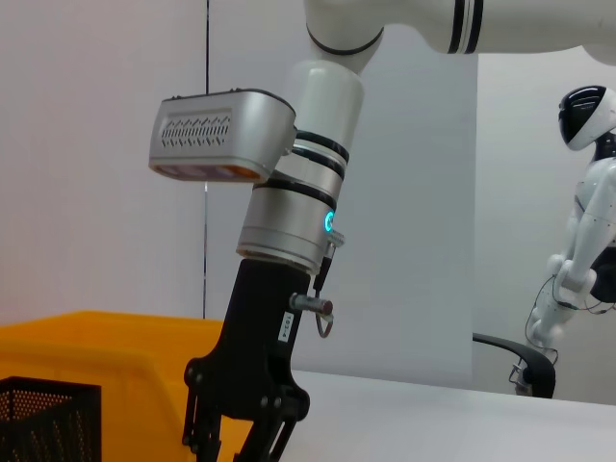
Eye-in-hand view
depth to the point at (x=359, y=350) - 33.2 inches.
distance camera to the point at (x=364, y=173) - 33.1 inches.
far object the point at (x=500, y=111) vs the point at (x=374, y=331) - The point at (x=500, y=111).
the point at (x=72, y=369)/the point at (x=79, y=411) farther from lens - The point at (x=72, y=369).
